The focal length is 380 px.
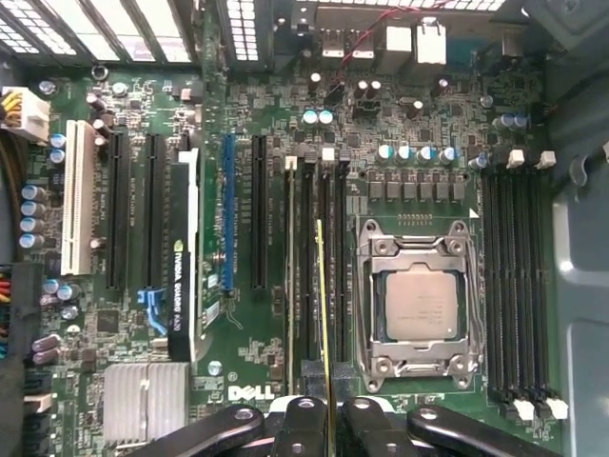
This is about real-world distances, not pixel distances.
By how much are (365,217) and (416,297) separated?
56mm

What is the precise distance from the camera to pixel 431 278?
0.23m

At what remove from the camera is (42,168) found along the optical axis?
0.22 metres

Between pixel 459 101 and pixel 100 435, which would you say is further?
pixel 459 101

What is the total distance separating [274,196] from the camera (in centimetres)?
22.7

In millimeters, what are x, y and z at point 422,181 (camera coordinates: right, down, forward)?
(74, -33, 233)

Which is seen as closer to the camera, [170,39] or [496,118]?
[170,39]

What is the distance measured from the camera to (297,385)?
0.22 metres

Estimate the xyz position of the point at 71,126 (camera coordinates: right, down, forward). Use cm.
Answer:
(-12.8, -6.0, 20.6)

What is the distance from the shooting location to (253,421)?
0.09 metres

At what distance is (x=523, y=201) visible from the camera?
237 mm

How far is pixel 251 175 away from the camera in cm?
22.5

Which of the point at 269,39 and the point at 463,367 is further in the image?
the point at 463,367

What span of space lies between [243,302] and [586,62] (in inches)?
9.35

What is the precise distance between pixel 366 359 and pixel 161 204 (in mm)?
151

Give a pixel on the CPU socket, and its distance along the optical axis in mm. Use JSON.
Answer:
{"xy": [420, 304], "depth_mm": 223}

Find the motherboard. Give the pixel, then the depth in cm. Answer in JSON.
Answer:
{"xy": [248, 123], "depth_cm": 23.0}

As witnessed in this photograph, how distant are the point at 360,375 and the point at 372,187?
4.45 inches

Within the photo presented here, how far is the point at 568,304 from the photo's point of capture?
0.749 ft
